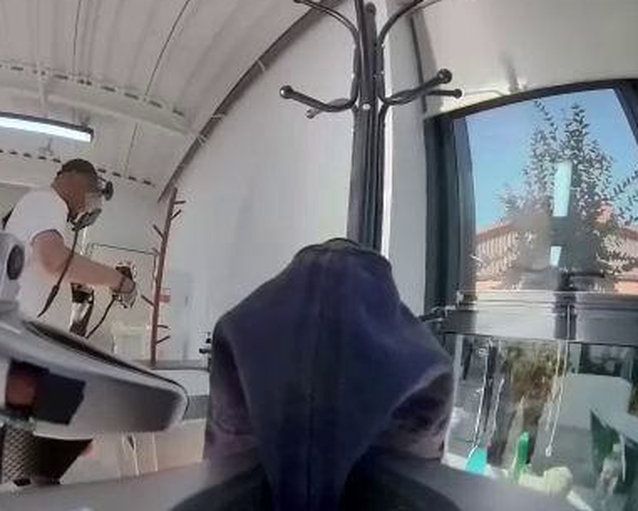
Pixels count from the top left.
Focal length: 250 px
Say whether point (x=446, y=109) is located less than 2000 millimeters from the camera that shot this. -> Yep.
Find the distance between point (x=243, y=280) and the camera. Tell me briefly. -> Measured from the camera, point (x=243, y=280) is 42 inches away.
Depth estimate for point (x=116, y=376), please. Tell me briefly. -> The range from the camera to point (x=116, y=376) is 3 inches.
